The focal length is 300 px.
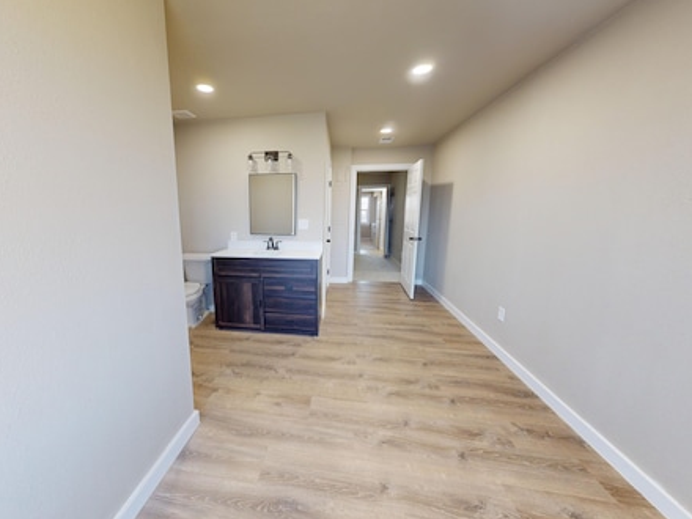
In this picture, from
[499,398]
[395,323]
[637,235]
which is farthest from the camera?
[395,323]

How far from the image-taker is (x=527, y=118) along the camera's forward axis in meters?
2.60

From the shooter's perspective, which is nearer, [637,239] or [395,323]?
[637,239]

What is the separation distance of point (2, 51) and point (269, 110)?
98.8 inches

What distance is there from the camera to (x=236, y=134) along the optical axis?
10.2ft

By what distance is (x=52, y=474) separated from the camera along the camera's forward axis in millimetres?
823

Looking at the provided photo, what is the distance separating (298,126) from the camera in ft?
10.2

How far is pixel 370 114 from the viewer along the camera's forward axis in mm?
3275

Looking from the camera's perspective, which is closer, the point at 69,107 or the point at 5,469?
the point at 5,469

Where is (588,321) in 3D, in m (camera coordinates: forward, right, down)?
(2.04, 1.32, 0.35)

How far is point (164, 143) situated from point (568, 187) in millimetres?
2395

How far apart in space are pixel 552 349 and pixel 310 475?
5.80ft

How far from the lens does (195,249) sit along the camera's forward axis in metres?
3.37

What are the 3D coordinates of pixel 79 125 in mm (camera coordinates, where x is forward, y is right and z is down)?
(853, -908, -456)

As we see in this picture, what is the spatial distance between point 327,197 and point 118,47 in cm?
268

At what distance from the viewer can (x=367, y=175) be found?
8.00m

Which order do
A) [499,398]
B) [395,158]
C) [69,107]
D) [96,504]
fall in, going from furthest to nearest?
[395,158], [499,398], [96,504], [69,107]

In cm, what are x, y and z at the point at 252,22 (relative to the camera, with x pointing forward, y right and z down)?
(158, -55, -133)

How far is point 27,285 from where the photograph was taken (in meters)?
0.72

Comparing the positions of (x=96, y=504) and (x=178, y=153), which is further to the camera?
(x=178, y=153)

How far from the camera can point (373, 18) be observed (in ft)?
5.51

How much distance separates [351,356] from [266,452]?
1.23 meters

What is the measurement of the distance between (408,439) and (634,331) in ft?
4.10
